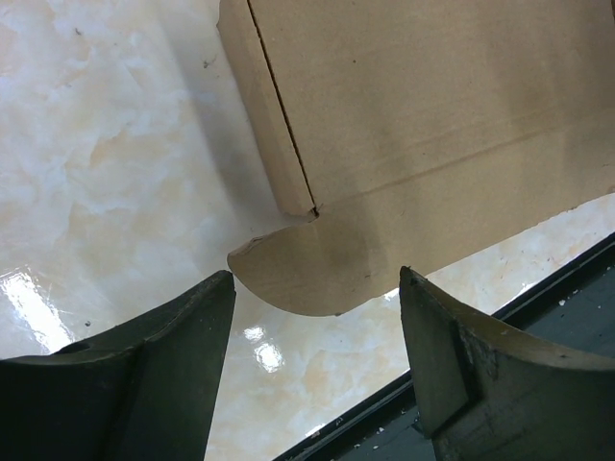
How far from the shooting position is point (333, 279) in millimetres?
157

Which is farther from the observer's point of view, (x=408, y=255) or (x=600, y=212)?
(x=600, y=212)

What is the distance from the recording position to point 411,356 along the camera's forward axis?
0.13m

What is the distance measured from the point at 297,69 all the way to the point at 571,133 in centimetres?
13.6

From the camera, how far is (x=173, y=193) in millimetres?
177

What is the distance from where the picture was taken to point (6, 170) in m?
0.16

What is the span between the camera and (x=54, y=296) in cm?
16.6

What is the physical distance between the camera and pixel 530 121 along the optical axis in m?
0.17

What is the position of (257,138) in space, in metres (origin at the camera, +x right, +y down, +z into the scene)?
(-0.027, -0.045, 0.184)

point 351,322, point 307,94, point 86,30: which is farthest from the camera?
point 351,322

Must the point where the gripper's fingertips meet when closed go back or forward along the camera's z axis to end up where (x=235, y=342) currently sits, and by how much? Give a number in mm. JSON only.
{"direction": "forward", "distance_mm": 41}

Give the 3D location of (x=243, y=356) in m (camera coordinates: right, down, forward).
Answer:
(-0.035, 0.064, 0.192)

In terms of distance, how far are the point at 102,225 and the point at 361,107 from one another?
126 millimetres

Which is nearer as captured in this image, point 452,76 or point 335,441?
point 452,76

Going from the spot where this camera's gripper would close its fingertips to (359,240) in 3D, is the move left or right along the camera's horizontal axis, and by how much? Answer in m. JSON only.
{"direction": "right", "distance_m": 0.019}

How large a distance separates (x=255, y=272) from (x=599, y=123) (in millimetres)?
181

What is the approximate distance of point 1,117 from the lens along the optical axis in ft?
0.51

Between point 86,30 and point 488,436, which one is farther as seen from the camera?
point 86,30

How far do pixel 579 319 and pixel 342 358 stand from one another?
0.17 meters

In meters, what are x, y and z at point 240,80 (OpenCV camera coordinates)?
(-0.032, -0.068, 0.168)

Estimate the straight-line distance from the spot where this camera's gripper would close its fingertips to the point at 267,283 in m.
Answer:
0.02

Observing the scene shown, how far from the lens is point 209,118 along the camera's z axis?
0.587 feet

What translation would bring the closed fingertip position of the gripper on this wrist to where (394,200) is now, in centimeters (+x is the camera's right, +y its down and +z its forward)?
(3.3, -3.2, 0.5)

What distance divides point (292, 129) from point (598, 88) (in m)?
0.15

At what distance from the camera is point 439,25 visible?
0.15 meters

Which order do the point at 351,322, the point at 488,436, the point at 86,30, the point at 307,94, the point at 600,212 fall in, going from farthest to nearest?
the point at 600,212 → the point at 351,322 → the point at 86,30 → the point at 307,94 → the point at 488,436

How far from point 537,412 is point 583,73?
183 millimetres
